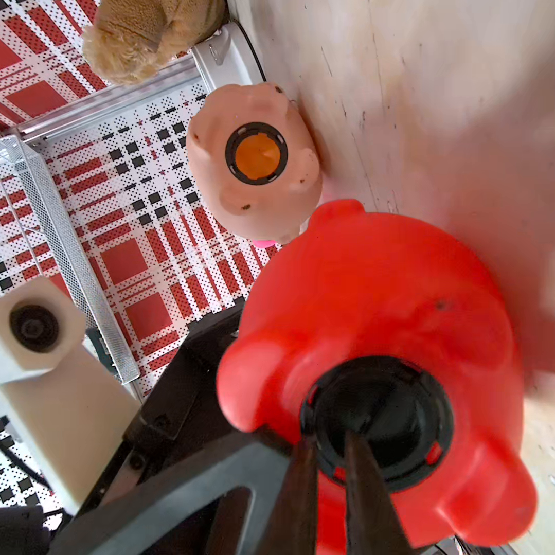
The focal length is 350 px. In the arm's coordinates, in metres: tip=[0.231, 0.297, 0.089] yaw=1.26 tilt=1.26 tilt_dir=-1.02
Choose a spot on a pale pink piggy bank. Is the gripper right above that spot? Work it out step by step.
Pale pink piggy bank: pixel (250, 145)
Going straight down, the gripper lands at: (434, 404)
Gap right in the image ≈ -0.183 m
Gap up in the image ≈ -0.113 m, after correcting for the viewing angle (in raw pixels, the point is above the landing spot)
Image right, in the arm's axes = (cos(yaw), sin(yaw)) = (cos(1.26), sin(1.26)) = (0.306, 0.952)
Image up, in the arm's axes = (-sin(yaw), cos(yaw)) = (-0.952, 0.306)
Move = gap right × image right + gap up × image up = -0.183 × (0.306, 0.952) + (-0.113) × (-0.952, 0.306) = (0.052, -0.209) m
New position = tip + move = (0.231, 0.297) + (0.052, -0.209) = (0.283, 0.088) m
Distance to move = √(0.052² + (-0.209)²) = 0.215 m
Lined up (within 0.02 m)? 0.215 ≥ 0.02, so no
